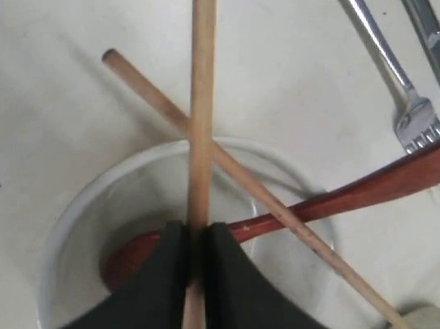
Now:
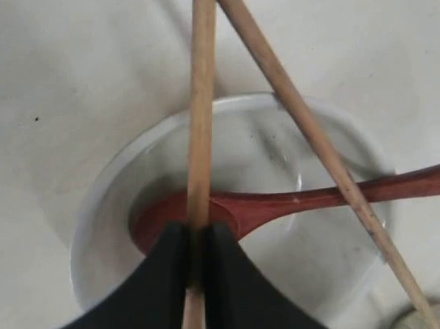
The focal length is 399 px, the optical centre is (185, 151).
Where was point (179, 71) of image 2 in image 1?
[124, 123]
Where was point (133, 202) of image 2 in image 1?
[99, 249]
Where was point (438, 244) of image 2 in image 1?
[409, 248]
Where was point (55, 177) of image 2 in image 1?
[22, 236]
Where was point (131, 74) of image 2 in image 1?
[79, 132]
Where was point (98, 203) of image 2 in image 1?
[53, 258]
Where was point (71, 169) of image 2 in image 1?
[37, 227]
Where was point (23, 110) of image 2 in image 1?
out of view
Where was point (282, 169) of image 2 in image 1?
[239, 198]
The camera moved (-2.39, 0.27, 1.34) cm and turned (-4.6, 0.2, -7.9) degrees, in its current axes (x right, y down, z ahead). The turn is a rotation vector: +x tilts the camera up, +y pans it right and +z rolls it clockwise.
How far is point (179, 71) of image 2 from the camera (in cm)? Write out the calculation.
In image 1: (124, 123)
Lens distortion: small
Corrected for the turn = (124, 123) rotated by (4.6, -0.2, 7.9) degrees = (129, 82)
Parallax in x = 129 - 179 = -50 px
Pixels from centre = 129 - 185 = -56 px
Depth = (focal length × move right - pixels from centre × move ahead) / parallax = (399 × (-2.39) - (-56) × 1.34) / (-50) = (-953.61 - (-75.04)) / (-50) = -878.57 / (-50) = 17.6 cm
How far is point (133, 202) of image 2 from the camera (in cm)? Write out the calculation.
In image 1: (99, 249)
Lens distortion: small
Corrected for the turn = (99, 249) rotated by (4.6, -0.2, 7.9) degrees = (89, 203)
Parallax in x = 89 - 133 = -44 px
Pixels from centre = 89 - 185 = -96 px
Depth = (focal length × move right - pixels from centre × move ahead) / parallax = (399 × (-2.39) - (-96) × 1.34) / (-44) = (-953.61 - (-128.64)) / (-44) = -824.97 / (-44) = 18.7 cm
